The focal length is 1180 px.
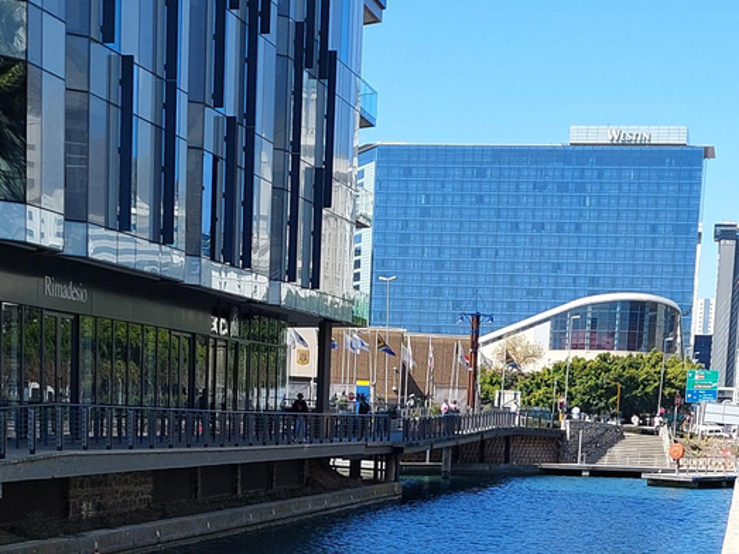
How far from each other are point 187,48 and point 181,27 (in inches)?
36.0

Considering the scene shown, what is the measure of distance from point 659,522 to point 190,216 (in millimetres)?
20897

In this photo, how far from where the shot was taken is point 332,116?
162 ft

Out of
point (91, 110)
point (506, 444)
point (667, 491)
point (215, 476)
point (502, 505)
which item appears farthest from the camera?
point (506, 444)

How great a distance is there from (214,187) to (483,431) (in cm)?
3262

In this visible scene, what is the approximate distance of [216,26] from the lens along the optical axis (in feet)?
125

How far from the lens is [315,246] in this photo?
47.7 m

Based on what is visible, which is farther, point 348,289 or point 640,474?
point 640,474

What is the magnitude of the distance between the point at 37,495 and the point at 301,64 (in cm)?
2439

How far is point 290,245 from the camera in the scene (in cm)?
4541

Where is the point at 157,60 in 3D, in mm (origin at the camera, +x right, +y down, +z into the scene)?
(-6167, -6308, 34207)

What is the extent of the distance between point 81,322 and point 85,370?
1506 millimetres

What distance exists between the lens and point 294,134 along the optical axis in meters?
46.2

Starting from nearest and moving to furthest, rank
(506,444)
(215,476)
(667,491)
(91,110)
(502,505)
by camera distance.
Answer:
(91,110) → (215,476) → (502,505) → (667,491) → (506,444)

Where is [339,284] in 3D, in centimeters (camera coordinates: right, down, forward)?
(-131, 34, 5177)

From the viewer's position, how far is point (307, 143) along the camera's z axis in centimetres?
4753

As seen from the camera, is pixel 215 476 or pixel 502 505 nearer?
pixel 215 476

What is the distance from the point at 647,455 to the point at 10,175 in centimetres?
6124

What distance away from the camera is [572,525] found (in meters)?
41.3

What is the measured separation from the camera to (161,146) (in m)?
34.5

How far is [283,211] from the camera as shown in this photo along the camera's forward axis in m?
45.0

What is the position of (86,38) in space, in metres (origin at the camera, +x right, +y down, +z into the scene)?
(-7.28, -6.13, 30.26)

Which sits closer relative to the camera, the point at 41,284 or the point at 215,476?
the point at 41,284
